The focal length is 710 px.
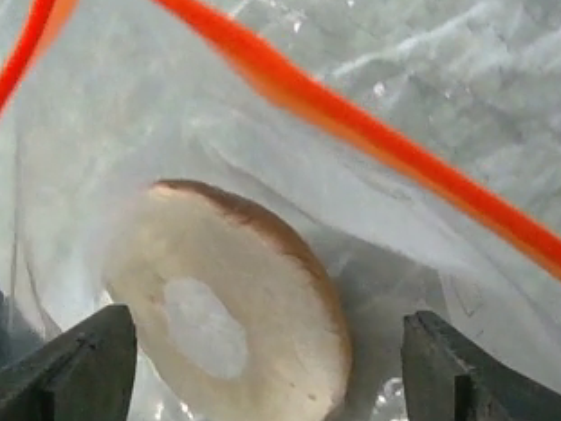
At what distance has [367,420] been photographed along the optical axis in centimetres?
18.3

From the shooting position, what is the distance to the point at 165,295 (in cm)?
18.4

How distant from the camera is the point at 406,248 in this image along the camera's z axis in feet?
0.605

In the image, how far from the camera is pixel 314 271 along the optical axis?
0.161 meters

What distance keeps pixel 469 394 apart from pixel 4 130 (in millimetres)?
351

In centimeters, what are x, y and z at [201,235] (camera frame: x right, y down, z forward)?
(-1.9, 0.6, 17.1)

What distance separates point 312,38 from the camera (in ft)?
0.741

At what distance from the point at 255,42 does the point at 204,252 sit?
95 mm

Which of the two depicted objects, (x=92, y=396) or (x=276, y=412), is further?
(x=276, y=412)

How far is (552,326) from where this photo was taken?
0.501 ft

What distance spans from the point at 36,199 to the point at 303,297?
8.92 inches

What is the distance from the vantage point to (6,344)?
6.56 inches

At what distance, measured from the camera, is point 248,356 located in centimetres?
17.4

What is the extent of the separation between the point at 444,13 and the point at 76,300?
0.194 metres

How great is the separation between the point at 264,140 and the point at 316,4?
1.81 inches

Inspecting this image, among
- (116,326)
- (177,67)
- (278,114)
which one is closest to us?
(116,326)

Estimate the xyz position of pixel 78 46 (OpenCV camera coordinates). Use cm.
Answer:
(-9.7, -7.9, 34.4)

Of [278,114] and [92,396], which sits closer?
[92,396]

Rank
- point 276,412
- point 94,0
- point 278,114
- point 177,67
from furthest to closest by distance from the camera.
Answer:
point 94,0 → point 177,67 → point 278,114 → point 276,412

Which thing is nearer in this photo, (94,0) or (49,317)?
(49,317)

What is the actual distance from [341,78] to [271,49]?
0.106 ft

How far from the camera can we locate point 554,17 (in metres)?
0.167

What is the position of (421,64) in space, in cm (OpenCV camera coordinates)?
(3.8, -4.0, 19.3)
